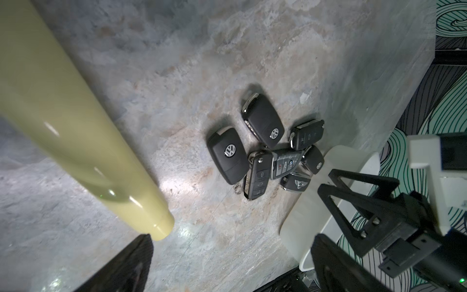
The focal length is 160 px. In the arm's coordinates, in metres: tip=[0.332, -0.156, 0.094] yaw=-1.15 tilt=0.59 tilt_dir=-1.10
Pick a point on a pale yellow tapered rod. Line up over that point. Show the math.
Pale yellow tapered rod: pixel (49, 104)
Going straight down, the gripper lands at: (182, 171)
Offset right in the image: about -0.062 m
Offset up in the image: about 0.072 m
Image right, in the arm's axes = (cos(yaw), sin(yaw)) = (cos(-1.15), sin(-1.15)) = (0.408, -0.913)
Image up, in the arm's axes = (-sin(yaw), cos(yaw)) = (0.913, 0.408)
Move = offset right * image right + offset up * image up = -0.062 * (0.408, -0.913) + 0.072 * (0.913, 0.408) = (0.040, 0.086) m
Goal = tip + move = (0.332, -0.156) + (0.040, 0.086) = (0.372, -0.070) m
Distance to move = sqrt(0.040^2 + 0.086^2) = 0.095 m
Lined up already (within 0.02 m)? 0.095 >= 0.02, so no
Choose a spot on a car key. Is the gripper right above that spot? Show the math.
Car key: pixel (260, 116)
Going straight down, the gripper lands at: (182, 171)
Offset right in the image: about 0.082 m
Offset up in the image: about 0.042 m
Image right, in the arm's axes = (cos(yaw), sin(yaw)) = (cos(-1.15), sin(-1.15)) = (0.408, -0.913)
Image up, in the arm's axes = (-sin(yaw), cos(yaw)) = (0.913, 0.408)
Move = offset right * image right + offset up * image up = 0.082 * (0.408, -0.913) + 0.042 * (0.913, 0.408) = (0.072, -0.058) m
Goal = tip + move = (0.332, -0.156) + (0.072, -0.058) = (0.404, -0.214) m
Distance to move = sqrt(0.072^2 + (-0.058)^2) = 0.092 m
Lined up (within 0.02 m)? 0.092 >= 0.02, so no
